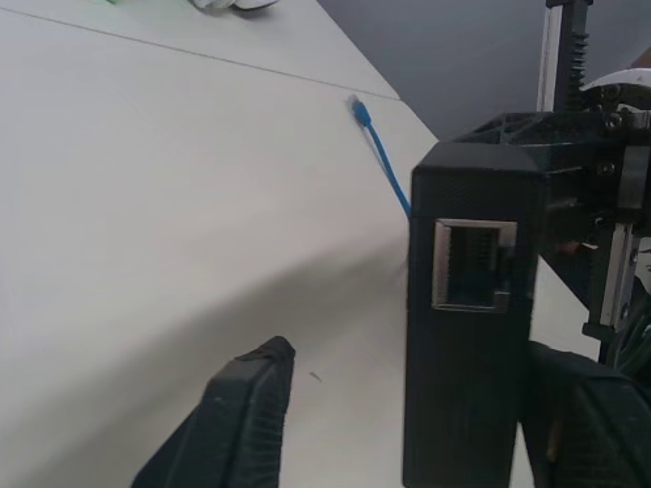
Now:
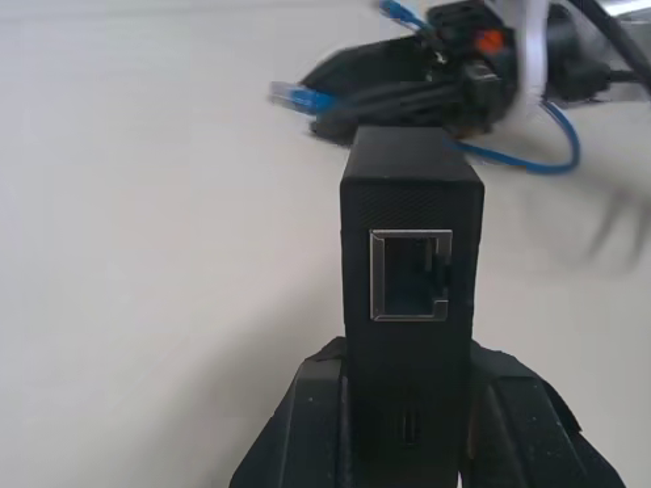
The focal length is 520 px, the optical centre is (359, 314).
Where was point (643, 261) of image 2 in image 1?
hidden
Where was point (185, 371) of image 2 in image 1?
[21, 431]
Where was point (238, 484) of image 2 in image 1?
on the gripper
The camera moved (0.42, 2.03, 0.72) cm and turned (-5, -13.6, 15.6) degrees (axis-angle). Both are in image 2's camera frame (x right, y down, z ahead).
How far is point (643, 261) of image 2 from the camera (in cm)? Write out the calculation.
Same point in image 1: hidden, so can't triangulate
Depth by eye ≈ 28.8 cm
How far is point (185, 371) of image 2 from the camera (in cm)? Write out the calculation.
Same point in image 1: (21, 431)
Lens distortion: small
Without the rotation = (21, 431) rotated by (5, 13.6, -15.6) degrees = (210, 435)
Shift in y = 435 − 371 = 64 px
Pixels from centre = 435 − 314 = 121 px
Depth = (focal length × move down − pixels from centre × move ahead) / shift = (520 × 2.03 − 121 × 0.72) / 64 = (1055.6 − 87.12) / 64 = 968.48 / 64 = 15.1 cm
